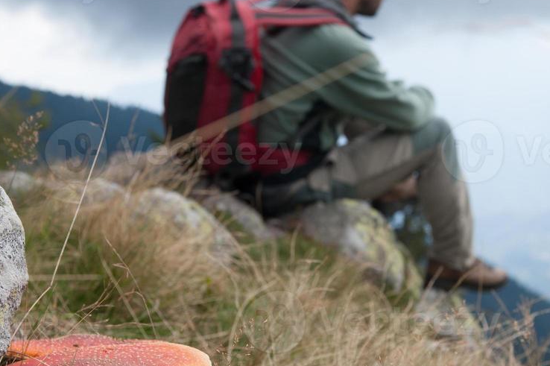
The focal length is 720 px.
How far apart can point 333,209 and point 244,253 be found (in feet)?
6.21

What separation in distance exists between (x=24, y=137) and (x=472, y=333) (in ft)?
7.72

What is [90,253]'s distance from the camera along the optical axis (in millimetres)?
3057

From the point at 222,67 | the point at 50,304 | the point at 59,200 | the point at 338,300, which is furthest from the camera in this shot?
the point at 222,67

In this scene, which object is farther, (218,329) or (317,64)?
(317,64)

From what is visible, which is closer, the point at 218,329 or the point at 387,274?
the point at 218,329

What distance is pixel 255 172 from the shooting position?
5281 millimetres

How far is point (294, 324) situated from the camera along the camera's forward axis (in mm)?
2807

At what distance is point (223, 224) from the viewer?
4735mm

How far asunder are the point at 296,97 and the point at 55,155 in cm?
156

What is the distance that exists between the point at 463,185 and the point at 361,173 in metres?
0.83

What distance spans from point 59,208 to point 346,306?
1382mm

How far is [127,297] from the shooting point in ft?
9.06

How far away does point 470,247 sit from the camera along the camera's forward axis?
18.8 ft

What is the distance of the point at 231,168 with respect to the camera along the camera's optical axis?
5.22 metres

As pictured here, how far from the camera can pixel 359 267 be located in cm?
458

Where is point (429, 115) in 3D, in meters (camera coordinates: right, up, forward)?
(1.17, 0.51, 5.39)

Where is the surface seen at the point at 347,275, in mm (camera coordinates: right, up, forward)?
(448, -565, 4411)

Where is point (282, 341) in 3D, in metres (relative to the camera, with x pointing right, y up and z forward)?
(0.03, -0.56, 2.58)

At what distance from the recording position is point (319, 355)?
8.38 feet

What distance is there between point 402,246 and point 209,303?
3.29m

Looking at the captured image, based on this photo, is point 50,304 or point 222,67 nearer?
point 50,304

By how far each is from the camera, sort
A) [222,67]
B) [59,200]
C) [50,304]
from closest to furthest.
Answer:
[50,304], [59,200], [222,67]
